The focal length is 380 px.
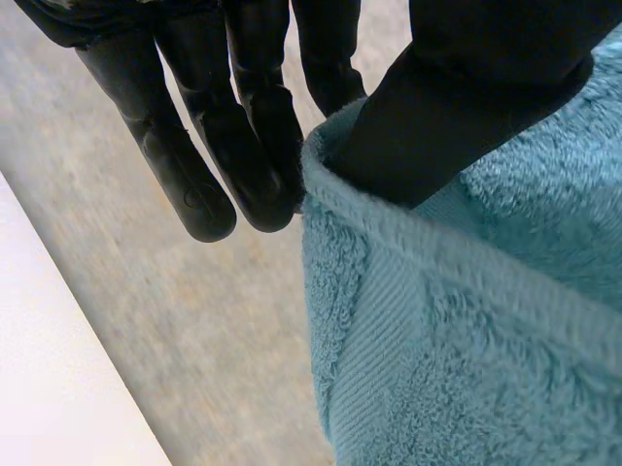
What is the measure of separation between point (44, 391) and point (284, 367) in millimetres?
371

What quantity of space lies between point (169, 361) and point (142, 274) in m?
0.166

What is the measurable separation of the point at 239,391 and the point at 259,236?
286 millimetres

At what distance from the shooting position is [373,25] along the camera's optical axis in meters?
0.791

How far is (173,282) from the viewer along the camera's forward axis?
0.699m

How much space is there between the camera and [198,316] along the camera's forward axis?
0.697 metres

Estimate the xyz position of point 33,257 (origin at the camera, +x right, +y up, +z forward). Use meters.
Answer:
(-0.490, -0.038, 0.666)

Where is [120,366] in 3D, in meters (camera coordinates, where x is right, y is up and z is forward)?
(-0.343, -0.233, 0.676)

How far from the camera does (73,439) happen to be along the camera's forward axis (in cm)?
54.6

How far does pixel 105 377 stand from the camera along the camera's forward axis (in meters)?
0.650

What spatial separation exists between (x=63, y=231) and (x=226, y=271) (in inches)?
12.10

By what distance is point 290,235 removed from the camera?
728 millimetres

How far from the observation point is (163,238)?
27.82 inches

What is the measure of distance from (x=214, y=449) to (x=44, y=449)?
0.265 metres

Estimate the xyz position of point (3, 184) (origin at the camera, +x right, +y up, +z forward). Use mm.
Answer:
(-567, 94, 694)

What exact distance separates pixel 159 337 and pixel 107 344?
3.65 inches

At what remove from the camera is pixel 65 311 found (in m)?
0.659

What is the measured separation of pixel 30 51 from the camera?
2.406 ft
